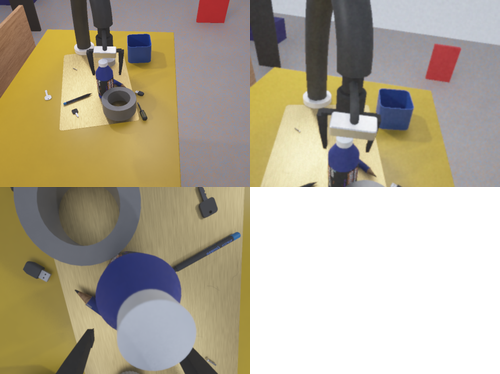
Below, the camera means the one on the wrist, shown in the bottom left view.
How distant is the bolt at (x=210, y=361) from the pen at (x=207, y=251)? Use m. About 0.185 m, straight-line.
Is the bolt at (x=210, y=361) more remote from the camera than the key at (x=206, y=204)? Yes.
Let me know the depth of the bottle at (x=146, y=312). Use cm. It's roughly 4.9 cm from the lens.
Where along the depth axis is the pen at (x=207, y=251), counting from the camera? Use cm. Around 18.3 cm.
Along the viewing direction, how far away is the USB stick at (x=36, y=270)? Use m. Maybe 0.177 m.
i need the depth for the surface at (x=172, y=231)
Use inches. Roughly 7.2 in from the viewpoint.
